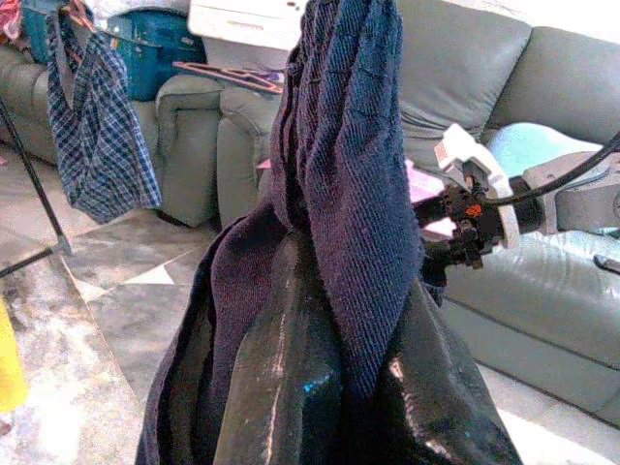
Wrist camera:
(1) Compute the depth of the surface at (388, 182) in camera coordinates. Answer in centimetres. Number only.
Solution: 6.3
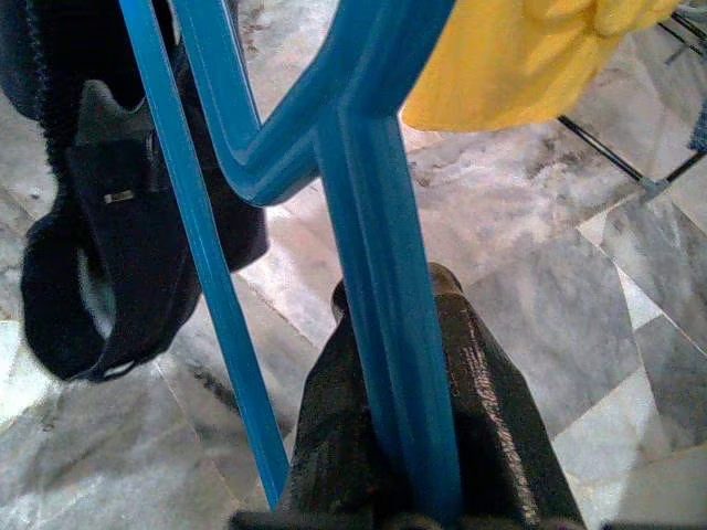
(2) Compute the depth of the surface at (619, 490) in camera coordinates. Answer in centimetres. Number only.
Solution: 75.5
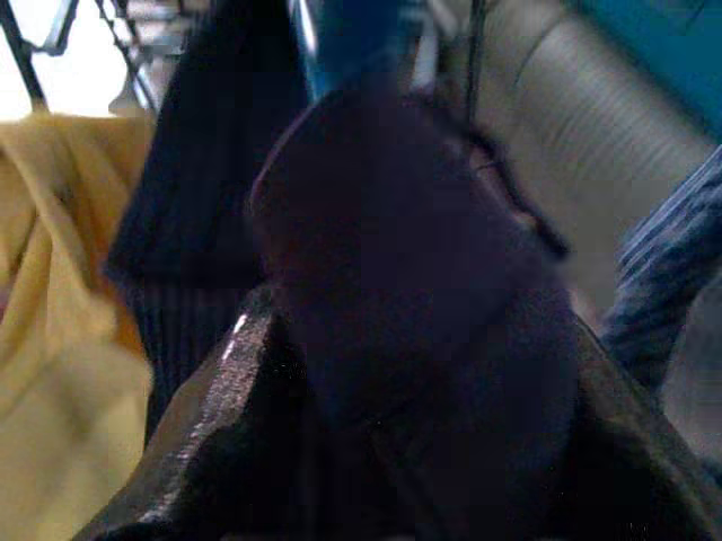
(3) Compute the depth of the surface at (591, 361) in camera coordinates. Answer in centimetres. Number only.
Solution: 6.4
